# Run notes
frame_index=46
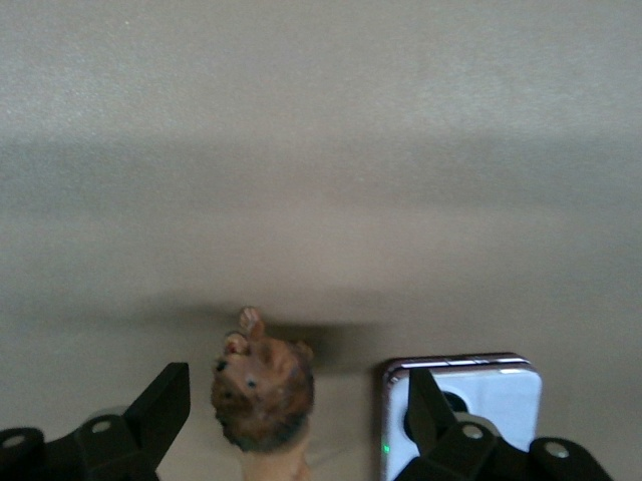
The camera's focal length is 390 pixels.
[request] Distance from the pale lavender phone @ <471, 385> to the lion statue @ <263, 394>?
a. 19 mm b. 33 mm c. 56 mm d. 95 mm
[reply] d. 95 mm
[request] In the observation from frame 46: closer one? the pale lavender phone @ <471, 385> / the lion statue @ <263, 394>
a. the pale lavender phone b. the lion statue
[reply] b. the lion statue
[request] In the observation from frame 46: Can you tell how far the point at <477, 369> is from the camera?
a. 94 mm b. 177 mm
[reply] b. 177 mm
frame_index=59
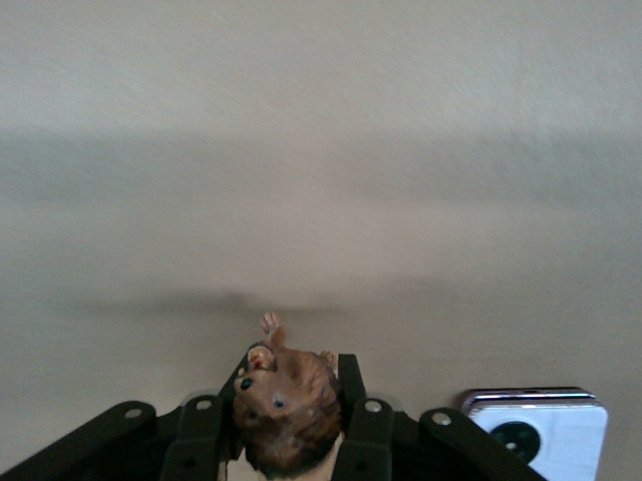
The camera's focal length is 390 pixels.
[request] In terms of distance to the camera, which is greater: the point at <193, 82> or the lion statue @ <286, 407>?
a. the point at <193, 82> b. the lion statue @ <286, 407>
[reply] a. the point at <193, 82>
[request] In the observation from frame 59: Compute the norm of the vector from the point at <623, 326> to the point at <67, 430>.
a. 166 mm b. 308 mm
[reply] b. 308 mm
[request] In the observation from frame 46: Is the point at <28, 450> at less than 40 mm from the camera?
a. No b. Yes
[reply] a. No
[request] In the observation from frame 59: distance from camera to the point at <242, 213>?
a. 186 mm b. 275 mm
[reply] a. 186 mm
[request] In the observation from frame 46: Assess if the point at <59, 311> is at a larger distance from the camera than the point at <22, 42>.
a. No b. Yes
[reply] b. Yes
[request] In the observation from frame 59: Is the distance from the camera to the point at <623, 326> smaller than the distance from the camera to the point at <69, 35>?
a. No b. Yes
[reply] a. No
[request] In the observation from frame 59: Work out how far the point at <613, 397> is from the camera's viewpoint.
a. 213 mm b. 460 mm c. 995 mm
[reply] a. 213 mm
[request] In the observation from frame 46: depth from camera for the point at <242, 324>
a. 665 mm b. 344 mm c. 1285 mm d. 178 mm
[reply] d. 178 mm
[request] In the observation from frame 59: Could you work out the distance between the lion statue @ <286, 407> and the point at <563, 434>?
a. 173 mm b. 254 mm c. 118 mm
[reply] a. 173 mm
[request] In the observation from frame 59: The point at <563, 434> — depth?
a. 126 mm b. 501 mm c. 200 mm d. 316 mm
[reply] c. 200 mm
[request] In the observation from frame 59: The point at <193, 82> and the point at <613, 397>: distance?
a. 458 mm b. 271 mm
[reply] b. 271 mm
